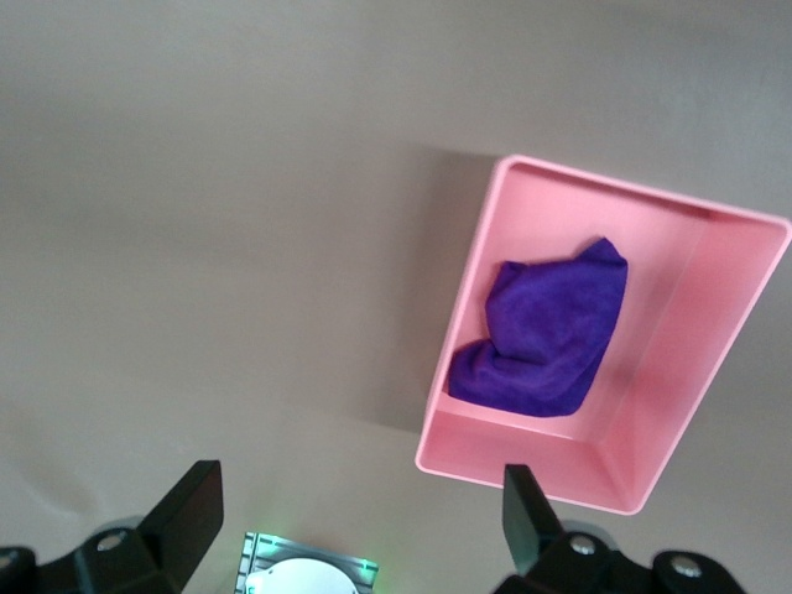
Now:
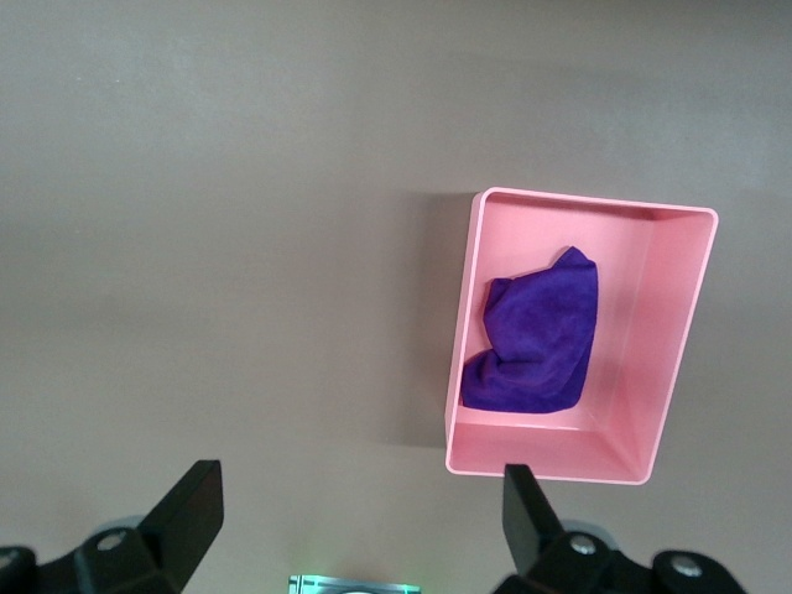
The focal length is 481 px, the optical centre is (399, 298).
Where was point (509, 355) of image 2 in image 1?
[507, 350]
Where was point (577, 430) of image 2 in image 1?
[570, 439]
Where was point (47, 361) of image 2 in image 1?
[5, 280]
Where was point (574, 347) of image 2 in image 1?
[584, 352]
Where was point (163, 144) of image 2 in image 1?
[139, 48]
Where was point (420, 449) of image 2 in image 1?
[396, 431]
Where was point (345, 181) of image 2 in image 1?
[347, 122]
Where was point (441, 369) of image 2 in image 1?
[430, 351]
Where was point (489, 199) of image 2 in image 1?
[513, 169]
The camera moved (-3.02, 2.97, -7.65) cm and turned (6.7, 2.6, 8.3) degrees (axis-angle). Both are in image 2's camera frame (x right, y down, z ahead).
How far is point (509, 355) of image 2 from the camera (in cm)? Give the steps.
Match in image 1: (507, 350)
Lens distortion: small
Without the rotation = (507, 350) rotated by (-6.7, -2.6, -8.3) degrees = (497, 392)
Disparity in y = 392 - 355 = 37 px
Pixels from centre = 392 - 298 = 94 px
Depth = (focal length · move down - pixels from centre · move ahead) / disparity = (481 · 2.97 - 94 · (-7.65)) / 37 = (1428.57 - (-719.1)) / 37 = 2147.67 / 37 = 58.0 cm
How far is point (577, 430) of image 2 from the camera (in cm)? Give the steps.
Match in image 1: (570, 439)
Lens distortion: small
Without the rotation = (570, 439) rotated by (-6.7, -2.6, -8.3) degrees = (575, 474)
Disparity in y = 474 - 430 = 44 px
Pixels from centre = 474 - 298 = 176 px
Depth = (focal length · move down - pixels from centre · move ahead) / disparity = (481 · 2.97 - 176 · (-7.65)) / 44 = (1428.57 - (-1346.4)) / 44 = 2774.97 / 44 = 63.1 cm
